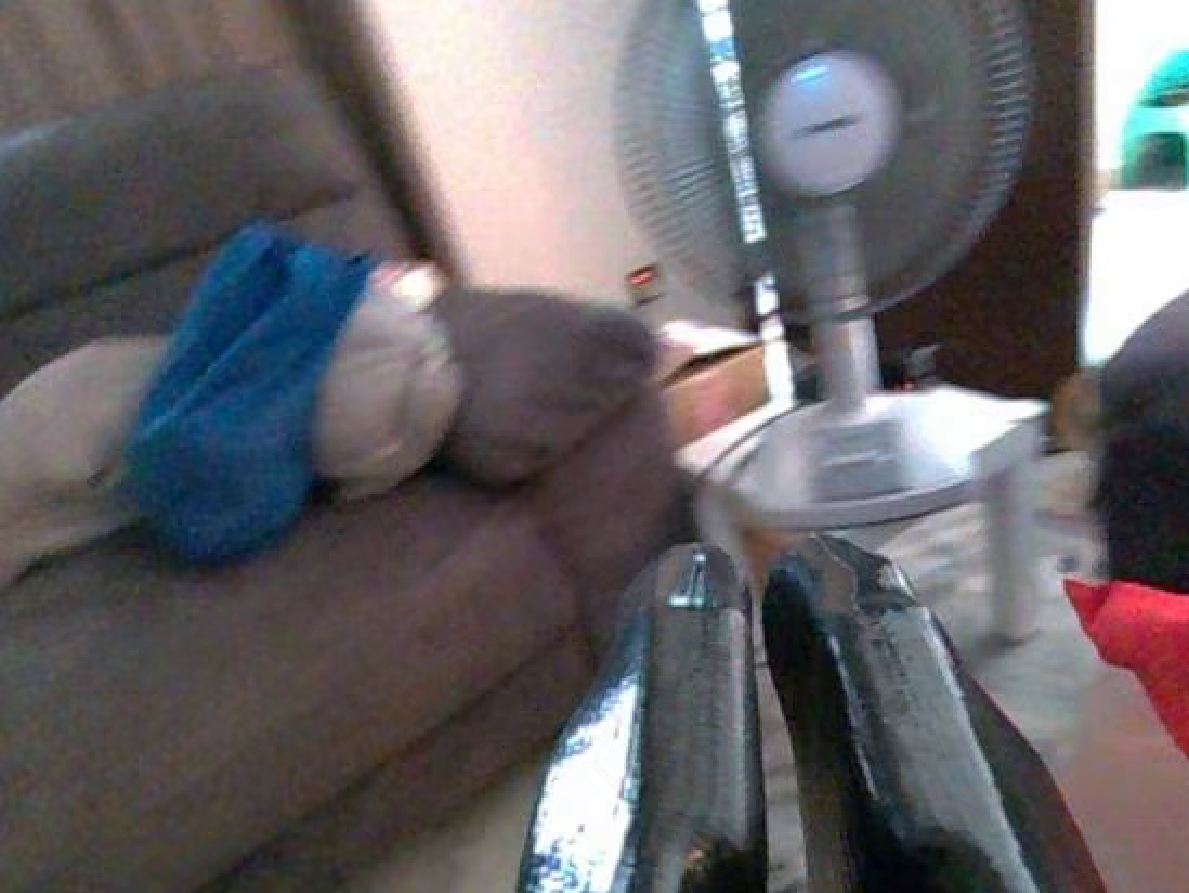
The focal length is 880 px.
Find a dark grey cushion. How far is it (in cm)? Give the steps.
Position in the image: (551, 363)
Endpoints: (469, 387), (650, 376)
Size in pixels = sqrt((650 - 469)**2 + (387 - 376)**2) = 181 px
Physical size ~ 21.0 cm
Distance = focal length * physical size / size in pixels = 880 * 21.0 / 181 = 102.1 cm
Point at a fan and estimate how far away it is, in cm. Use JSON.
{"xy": [830, 146], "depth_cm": 71.9}
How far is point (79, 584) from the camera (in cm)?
98.1
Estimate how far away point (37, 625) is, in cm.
92.1
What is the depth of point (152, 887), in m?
0.842
